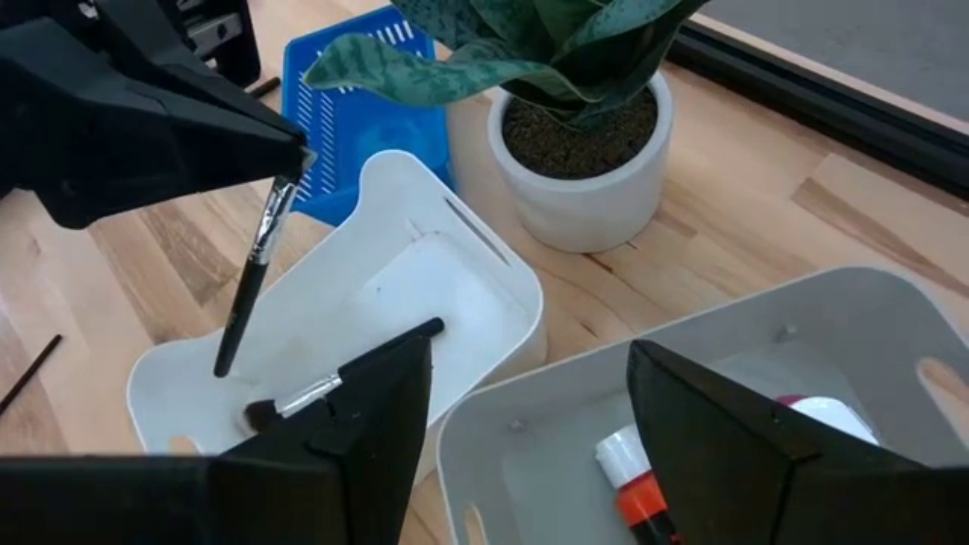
Relative to the jaws, the side-to-side position of the silver ferrule at (283, 193) is 8cm left.
Seen from the wrist camera, the grey tray at (848, 303) is offset from the fingertips by 14cm right.
Only counting the approach direction, the grey tray at (848, 303) is forward of the fingertip plane by 9cm.
